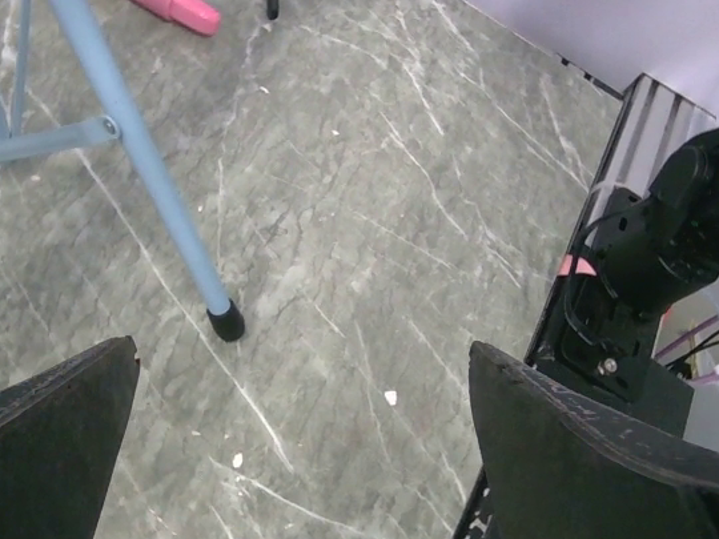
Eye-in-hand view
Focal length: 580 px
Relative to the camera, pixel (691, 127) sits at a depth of 0.631 m.
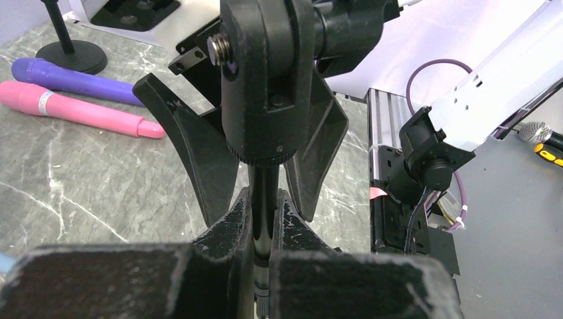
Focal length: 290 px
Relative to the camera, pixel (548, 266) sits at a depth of 0.439 m.
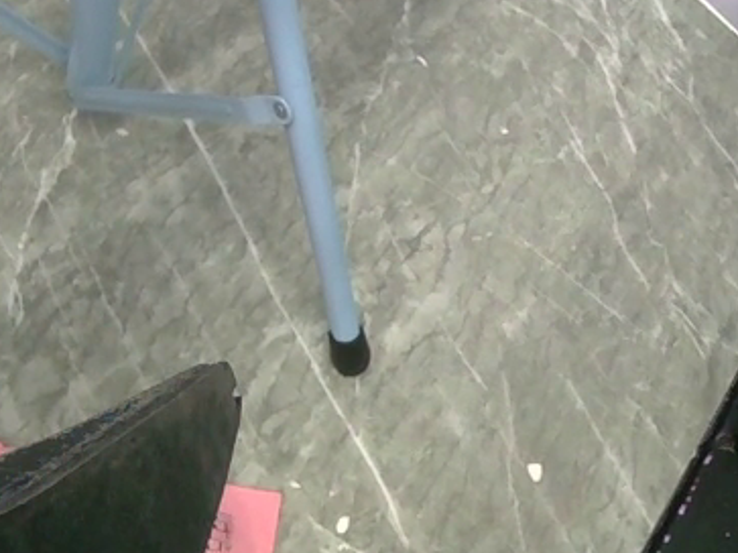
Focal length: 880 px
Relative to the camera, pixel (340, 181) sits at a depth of 0.498 m.
